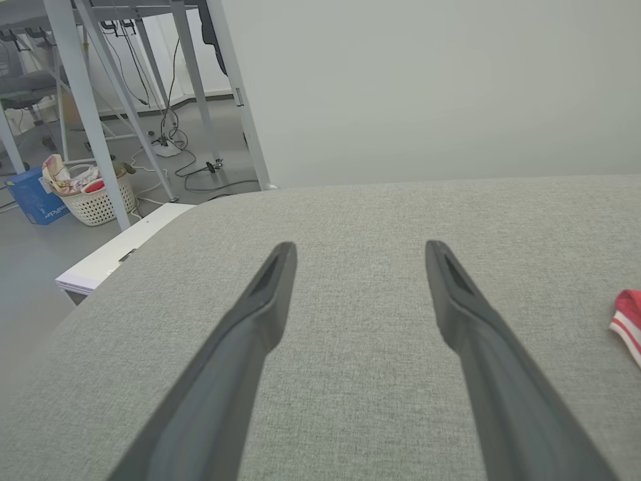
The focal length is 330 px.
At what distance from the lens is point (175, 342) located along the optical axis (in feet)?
0.88

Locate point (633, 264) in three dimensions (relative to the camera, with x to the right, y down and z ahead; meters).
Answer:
(0.246, 0.020, 0.230)

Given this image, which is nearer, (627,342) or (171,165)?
(627,342)

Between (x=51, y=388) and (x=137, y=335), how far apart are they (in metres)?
0.07

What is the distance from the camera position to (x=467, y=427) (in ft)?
0.57

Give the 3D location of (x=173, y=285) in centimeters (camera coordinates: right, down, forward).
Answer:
(-14.2, 4.3, 33.1)

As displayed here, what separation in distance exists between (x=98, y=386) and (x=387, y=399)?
209 millimetres

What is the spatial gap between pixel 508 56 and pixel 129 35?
8.265 ft

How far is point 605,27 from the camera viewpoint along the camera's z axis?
0.42 meters

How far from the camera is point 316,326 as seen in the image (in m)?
0.25

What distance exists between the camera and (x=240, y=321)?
7.6cm

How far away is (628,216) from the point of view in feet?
0.92

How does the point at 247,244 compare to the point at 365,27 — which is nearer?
the point at 247,244

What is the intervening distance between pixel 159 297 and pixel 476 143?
56.2 cm

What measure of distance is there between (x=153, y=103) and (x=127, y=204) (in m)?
1.51

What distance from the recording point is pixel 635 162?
51.3 cm

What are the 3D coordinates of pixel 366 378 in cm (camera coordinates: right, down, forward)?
(3.0, 8.8, 20.8)

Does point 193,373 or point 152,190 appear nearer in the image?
point 193,373

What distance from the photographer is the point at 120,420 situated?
0.22m

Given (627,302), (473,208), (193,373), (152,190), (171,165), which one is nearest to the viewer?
(193,373)

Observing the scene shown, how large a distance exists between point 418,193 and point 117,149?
2.40m

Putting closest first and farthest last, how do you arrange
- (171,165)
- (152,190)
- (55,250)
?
1. (55,250)
2. (152,190)
3. (171,165)

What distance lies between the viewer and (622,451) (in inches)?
5.80
